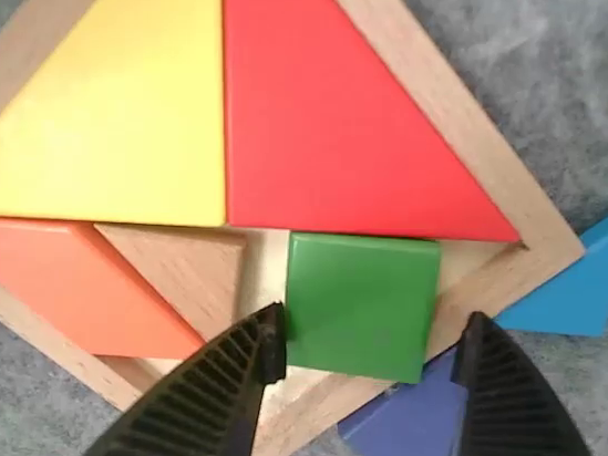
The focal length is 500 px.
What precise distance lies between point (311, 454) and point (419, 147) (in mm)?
103

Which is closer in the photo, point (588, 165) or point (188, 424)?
point (188, 424)

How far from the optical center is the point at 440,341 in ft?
0.423

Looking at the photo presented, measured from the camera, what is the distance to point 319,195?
0.113 meters

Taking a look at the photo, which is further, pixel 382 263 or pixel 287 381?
pixel 287 381

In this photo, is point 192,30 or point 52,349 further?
point 52,349

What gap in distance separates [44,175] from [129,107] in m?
0.025

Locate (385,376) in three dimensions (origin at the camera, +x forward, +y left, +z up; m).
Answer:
(0.125, -0.020, -0.037)

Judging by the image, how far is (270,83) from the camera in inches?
4.11

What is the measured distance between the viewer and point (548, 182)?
12.1 cm

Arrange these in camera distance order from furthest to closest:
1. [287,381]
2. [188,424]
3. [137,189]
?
1. [287,381]
2. [137,189]
3. [188,424]

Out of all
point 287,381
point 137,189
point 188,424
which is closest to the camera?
point 188,424

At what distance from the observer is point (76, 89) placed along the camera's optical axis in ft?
0.349

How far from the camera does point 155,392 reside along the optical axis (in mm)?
92

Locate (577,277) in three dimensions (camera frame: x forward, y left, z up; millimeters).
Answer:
(122, -67, -12)

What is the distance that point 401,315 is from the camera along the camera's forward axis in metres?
0.119

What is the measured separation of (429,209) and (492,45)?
38mm

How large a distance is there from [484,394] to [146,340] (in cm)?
8.2

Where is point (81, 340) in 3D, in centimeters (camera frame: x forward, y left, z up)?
(13.0, 5.7, -2.9)

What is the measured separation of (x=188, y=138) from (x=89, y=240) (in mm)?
35

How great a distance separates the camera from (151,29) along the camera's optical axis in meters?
0.101

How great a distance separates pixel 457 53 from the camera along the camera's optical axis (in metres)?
0.111

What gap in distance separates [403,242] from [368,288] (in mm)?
14
